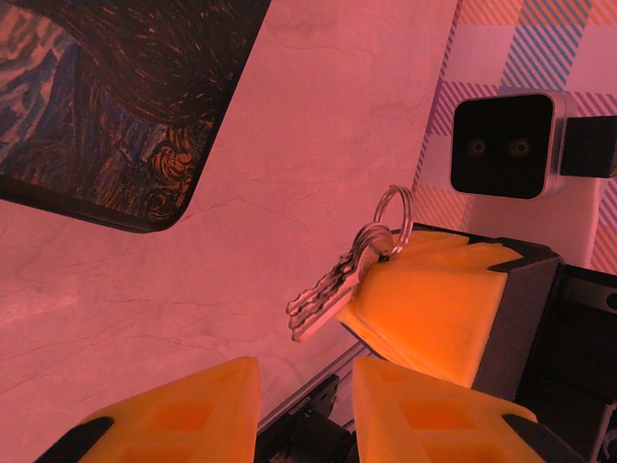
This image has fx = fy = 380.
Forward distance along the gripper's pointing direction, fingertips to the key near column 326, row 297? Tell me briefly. Estimated 15mm.
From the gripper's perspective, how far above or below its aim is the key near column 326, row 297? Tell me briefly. Looks like 13mm up.
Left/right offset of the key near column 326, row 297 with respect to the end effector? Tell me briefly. 5mm right, roughly.
